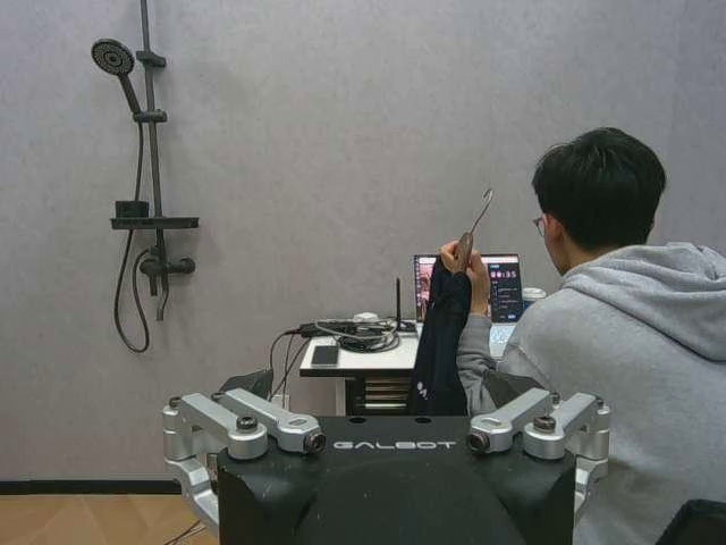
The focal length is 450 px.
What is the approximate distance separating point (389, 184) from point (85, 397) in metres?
1.477

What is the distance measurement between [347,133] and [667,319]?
1246 mm

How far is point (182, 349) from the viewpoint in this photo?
1741 millimetres

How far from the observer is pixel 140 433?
5.906ft

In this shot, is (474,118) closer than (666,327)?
No

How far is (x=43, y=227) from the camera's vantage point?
1676mm

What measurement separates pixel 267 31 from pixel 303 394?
1.343 metres

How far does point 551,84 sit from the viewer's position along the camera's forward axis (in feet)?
5.112

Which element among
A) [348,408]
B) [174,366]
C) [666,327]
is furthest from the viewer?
[174,366]

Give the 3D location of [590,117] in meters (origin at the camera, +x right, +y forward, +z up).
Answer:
(0.833, 1.573, 0.564)

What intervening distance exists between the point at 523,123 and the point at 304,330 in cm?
106.3

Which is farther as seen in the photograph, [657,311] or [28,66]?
[28,66]

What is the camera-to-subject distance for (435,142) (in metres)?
1.598

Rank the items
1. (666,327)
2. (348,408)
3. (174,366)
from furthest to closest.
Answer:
(174,366), (348,408), (666,327)

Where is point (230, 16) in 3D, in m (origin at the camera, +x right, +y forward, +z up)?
(-0.442, 1.545, 0.908)

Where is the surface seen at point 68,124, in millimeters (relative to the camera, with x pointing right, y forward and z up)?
(-1056, 1615, 554)

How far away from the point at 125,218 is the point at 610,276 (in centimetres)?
149.0

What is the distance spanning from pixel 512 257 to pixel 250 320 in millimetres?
989

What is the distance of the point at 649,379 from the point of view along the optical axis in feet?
1.873

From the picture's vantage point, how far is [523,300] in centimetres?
148.3

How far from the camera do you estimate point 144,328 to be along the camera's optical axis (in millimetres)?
1667

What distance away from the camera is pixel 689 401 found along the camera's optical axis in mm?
561

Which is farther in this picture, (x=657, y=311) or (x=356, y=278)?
(x=356, y=278)
